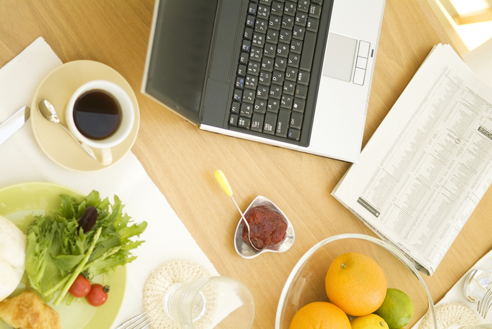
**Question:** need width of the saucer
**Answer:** 146 millimetres

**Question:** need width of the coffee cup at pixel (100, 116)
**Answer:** 87 millimetres

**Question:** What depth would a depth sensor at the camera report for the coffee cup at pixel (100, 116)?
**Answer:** 647 millimetres

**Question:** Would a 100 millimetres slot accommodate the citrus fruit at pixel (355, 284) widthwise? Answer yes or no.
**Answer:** yes

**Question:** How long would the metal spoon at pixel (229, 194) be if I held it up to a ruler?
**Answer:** 132 millimetres

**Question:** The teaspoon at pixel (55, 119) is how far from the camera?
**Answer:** 649 millimetres

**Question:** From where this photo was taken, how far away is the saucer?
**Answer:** 663 millimetres

